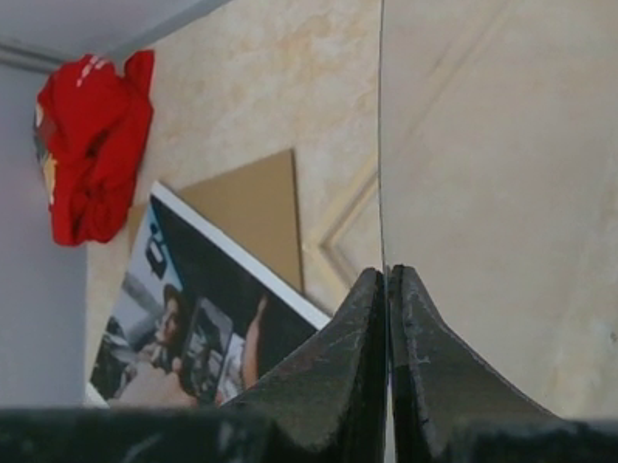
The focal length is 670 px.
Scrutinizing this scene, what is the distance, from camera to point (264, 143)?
0.720 metres

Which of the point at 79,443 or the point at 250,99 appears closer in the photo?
the point at 79,443

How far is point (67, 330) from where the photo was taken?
3.292 feet

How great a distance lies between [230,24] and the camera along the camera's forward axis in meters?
0.781

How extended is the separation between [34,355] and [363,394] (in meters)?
0.973

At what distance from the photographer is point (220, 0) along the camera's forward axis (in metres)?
0.800

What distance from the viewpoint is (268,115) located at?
717mm

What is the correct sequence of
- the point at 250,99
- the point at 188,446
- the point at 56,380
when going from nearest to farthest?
the point at 188,446 < the point at 250,99 < the point at 56,380

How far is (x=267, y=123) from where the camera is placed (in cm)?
71.9

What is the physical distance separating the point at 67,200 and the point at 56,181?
48 mm

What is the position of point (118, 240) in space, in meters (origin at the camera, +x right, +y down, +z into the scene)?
(-0.242, 0.010, 0.915)

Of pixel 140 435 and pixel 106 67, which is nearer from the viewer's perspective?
pixel 140 435

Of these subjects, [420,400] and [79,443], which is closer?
[79,443]

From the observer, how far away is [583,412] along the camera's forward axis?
0.452 meters

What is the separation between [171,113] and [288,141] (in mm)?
222

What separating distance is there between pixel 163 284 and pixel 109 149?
0.186 meters

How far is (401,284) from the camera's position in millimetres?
127

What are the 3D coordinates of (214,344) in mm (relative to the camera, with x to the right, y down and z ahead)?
(-97, 119, 749)

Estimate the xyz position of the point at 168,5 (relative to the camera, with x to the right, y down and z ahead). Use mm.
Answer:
(-176, -287, 863)

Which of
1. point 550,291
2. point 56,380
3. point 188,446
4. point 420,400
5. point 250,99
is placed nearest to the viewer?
point 188,446

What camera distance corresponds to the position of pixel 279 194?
69.1cm

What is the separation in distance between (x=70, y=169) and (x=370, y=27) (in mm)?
470

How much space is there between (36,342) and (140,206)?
253mm
